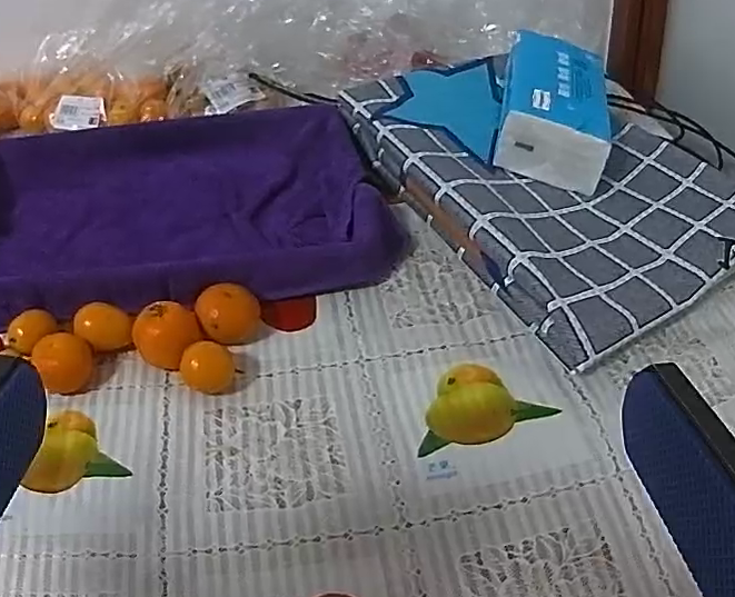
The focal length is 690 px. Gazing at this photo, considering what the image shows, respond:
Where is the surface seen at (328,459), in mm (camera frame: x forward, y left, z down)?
(370, 20, 89)

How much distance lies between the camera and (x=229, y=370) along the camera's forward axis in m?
0.398

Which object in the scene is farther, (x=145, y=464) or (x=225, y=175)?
(x=225, y=175)

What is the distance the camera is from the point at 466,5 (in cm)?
69.4

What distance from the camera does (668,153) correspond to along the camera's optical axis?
0.532m

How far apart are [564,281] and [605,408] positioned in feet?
0.284

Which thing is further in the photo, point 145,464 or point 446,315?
point 446,315

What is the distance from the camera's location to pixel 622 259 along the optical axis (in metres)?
0.458

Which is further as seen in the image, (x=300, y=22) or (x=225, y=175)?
(x=300, y=22)

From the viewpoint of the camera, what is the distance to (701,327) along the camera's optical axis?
1.414 feet

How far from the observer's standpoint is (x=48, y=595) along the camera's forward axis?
30.2 centimetres

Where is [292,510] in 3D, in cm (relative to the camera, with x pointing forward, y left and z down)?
(34.5, 3.7, 11.2)

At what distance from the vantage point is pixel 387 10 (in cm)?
66.5

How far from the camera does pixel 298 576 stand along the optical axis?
1.052 ft

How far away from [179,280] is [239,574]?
0.201 metres

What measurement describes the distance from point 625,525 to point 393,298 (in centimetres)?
21.7

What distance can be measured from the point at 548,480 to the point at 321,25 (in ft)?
1.675

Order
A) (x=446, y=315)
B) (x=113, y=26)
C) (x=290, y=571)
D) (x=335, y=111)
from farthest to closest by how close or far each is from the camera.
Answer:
(x=113, y=26) > (x=335, y=111) > (x=446, y=315) > (x=290, y=571)

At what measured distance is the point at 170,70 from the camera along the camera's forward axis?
2.123ft

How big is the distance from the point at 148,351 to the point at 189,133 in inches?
9.92

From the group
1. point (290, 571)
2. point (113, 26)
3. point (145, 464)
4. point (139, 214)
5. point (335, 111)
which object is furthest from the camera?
point (113, 26)

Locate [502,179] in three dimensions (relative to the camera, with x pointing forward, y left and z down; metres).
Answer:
(0.518, -0.105, -0.090)

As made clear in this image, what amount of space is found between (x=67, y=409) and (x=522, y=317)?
0.293m
